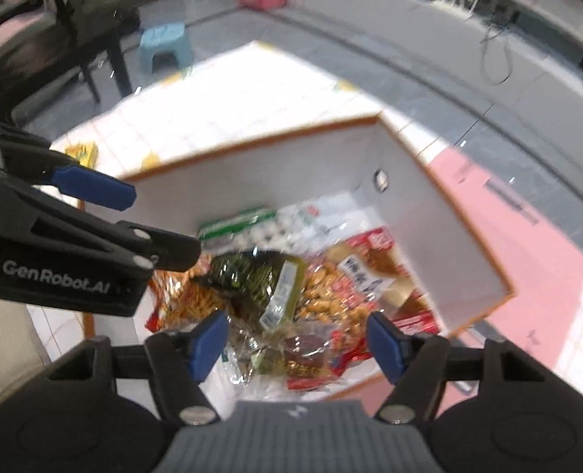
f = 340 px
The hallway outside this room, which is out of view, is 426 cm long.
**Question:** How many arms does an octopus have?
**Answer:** An octopus has eight arms.

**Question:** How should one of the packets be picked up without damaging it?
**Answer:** Pinch a loose edge gently.

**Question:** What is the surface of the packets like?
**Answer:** The packets look shiny and crinkled, with some colorful printing on them.

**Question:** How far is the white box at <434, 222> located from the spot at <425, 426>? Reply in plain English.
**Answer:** Best guess: 26.2 cm.

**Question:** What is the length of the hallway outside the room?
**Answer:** 426 cm

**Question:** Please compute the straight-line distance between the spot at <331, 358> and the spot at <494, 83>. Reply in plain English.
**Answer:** My estimate is 156.3 cm.

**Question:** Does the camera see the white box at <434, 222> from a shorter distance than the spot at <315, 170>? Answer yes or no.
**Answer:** Yes

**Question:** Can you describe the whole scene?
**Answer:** A robot gripper with black and blue parts is held above an open box on a table. The box holds a jumble of small packaged items in several colors. Part of a pink surface can be seen to the right, and a blue stool stands on the floor in the background.

